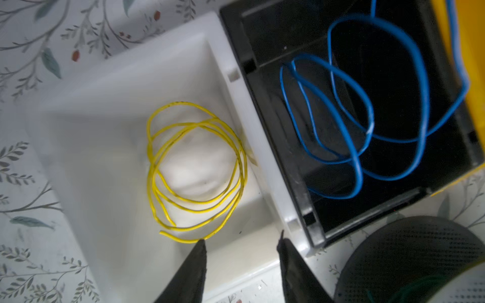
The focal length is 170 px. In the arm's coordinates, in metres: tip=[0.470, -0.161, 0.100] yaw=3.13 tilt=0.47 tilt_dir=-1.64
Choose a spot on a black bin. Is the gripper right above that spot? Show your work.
Black bin: pixel (276, 29)
Spot straight below the gripper: (238, 205)
Gap right in the picture ≈ 0.026 m
Gap up in the picture ≈ 0.132 m
Picture right, in the arm's axes = (cos(yaw), sin(yaw)) = (cos(3.13), sin(3.13)) = (-1.000, 0.012)
Picture up, in the arm's axes = (-sin(yaw), cos(yaw)) = (-0.012, -1.000)
Move = gap right × picture right + gap up × picture up = 0.026 × (-1.000, 0.012) + 0.132 × (-0.012, -1.000) = (-0.028, -0.132) m
Goal = tip + move = (0.470, -0.161) + (-0.028, -0.132) = (0.442, -0.293) m
Distance to move = √((-0.028)² + (-0.132)²) = 0.135 m
Lined up (within 0.02 m)? 0.135 ≥ 0.02, so no
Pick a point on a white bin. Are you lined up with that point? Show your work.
White bin: pixel (86, 117)
Spot straight below the gripper: (238, 205)
Gap right in the picture ≈ -0.104 m
Gap up in the picture ≈ 0.073 m
Picture right, in the arm's axes = (cos(yaw), sin(yaw)) = (cos(3.13), sin(3.13)) = (-1.000, 0.012)
Picture up, in the arm's axes = (-sin(yaw), cos(yaw)) = (-0.012, -1.000)
Move = gap right × picture right + gap up × picture up = -0.104 × (-1.000, 0.012) + 0.073 × (-0.012, -1.000) = (0.103, -0.074) m
Goal = tip + move = (0.470, -0.161) + (0.103, -0.074) = (0.573, -0.235) m
Distance to move = √(0.103² + (-0.074)²) = 0.127 m
Lined up (within 0.02 m)? 0.127 ≥ 0.02, so no
